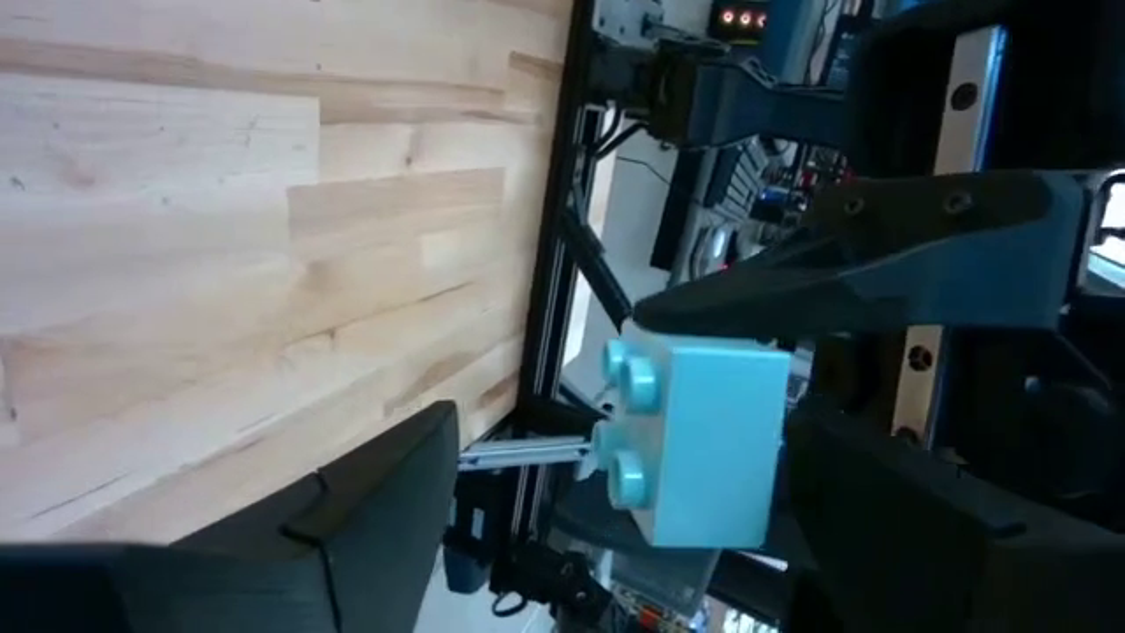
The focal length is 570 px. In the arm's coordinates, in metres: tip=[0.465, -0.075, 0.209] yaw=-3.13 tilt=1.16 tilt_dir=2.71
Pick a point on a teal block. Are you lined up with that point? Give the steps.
Teal block: pixel (696, 438)
Spot straight below the gripper: left of the image
Gap right in the image: about -0.009 m, after correcting for the viewing angle (in raw pixels, the point is right of the landing spot)
Gap up in the image: about 0.015 m
Image right, in the arm's axes = (cos(yaw), sin(yaw)) = (cos(-3.13), sin(-3.13)) = (-1.000, -0.012)
Image up, in the arm's axes = (-sin(yaw), cos(yaw)) = (0.012, -1.000)
Move = gap right * image right + gap up * image up = -0.009 * (-1.000, -0.012) + 0.015 * (0.012, -1.000) = (0.009, -0.015) m
New position = tip + move = (0.465, -0.075) + (0.009, -0.015) = (0.474, -0.090) m
Distance to move = sqrt(0.009^2 + (-0.015)^2) = 0.017 m
Lined up (within 0.02 m)? 0.017 < 0.02, so yes
